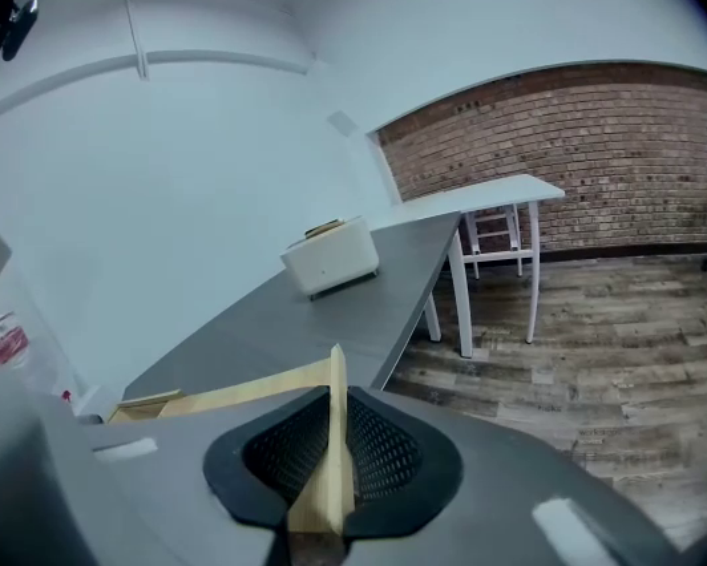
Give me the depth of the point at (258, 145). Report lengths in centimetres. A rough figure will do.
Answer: About 90 centimetres.
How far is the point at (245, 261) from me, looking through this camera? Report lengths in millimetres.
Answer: Estimated at 828 millimetres.
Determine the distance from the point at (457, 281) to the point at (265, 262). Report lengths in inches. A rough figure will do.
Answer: roughly 34 inches
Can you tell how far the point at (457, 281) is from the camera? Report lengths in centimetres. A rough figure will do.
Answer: It's roughly 79 centimetres from the lens.
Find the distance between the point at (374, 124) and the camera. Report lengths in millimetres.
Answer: The point at (374, 124) sits about 1351 millimetres away.
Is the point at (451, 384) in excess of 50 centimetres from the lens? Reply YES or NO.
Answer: YES
